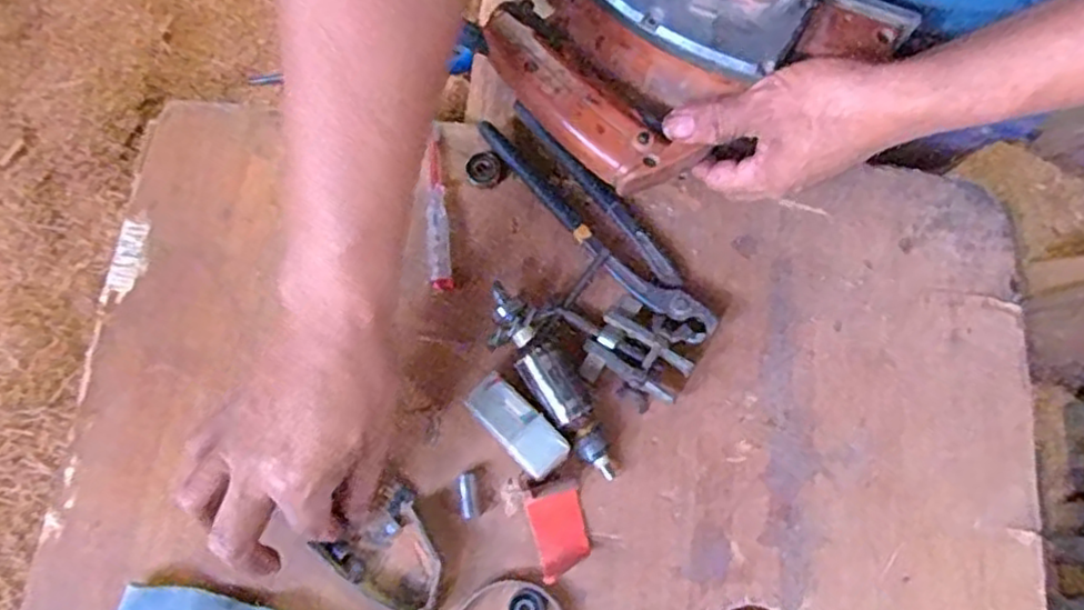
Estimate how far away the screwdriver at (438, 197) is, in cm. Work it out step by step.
Edge pixels: (434, 124), (444, 290)
Real size across the line of sight ≈ 11.8 cm
Size in pixels = √((444 − 434)² + (290 − 124)²) = 166 px
Focal length ≈ 750 px
Distance from the camera = focal length × real size ÷ size in pixels = 750 × 11.8 ÷ 166 = 53.3 cm
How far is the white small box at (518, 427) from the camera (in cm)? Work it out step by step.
Edge pixels: (479, 383), (557, 468)
Real size across the line of sight ≈ 7.4 cm
Size in pixels = √((557 − 479)² + (468 − 383)²) = 115 px
Distance from the camera = focal length × real size ÷ size in pixels = 750 × 7.4 ÷ 115 = 48.3 cm
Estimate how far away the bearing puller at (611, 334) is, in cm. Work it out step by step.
Edge pixels: (550, 300), (678, 396)
Real size across the line of sight ≈ 10.6 cm
Size in pixels = √((678 − 550)² + (396 − 300)²) = 160 px
Distance from the camera = focal length × real size ÷ size in pixels = 750 × 10.6 ÷ 160 = 49.7 cm
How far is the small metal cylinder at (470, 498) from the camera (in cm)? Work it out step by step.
Edge pixels: (465, 471), (471, 520)
Real size across the line of sight ≈ 3.1 cm
Size in pixels = √((471 − 465)² + (520 − 471)²) = 49 px
Distance from the camera = focal length × real size ÷ size in pixels = 750 × 3.1 ÷ 49 = 47.4 cm
